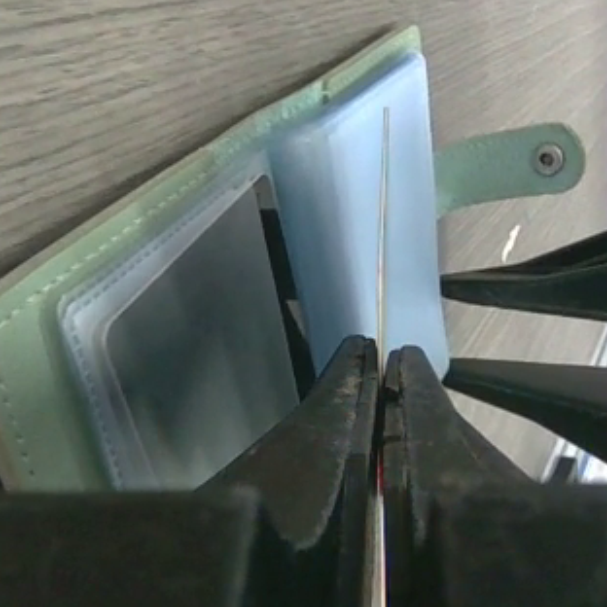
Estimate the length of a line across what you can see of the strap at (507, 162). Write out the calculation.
True size ~ 1.9 cm
Edges: (502, 132), (514, 197)
Apparent size = sqrt((514 - 502)**2 + (197 - 132)**2) = 66 px
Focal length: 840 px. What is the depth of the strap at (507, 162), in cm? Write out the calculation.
Depth = focal length * true size / apparent size = 840 * 1.9 / 66 = 24.2 cm
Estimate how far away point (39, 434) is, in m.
0.114
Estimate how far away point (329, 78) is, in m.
0.189
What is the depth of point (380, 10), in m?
0.217
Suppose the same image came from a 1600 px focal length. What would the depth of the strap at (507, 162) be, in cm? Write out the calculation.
Depth = focal length * true size / apparent size = 1600 * 1.9 / 66 = 46.1 cm
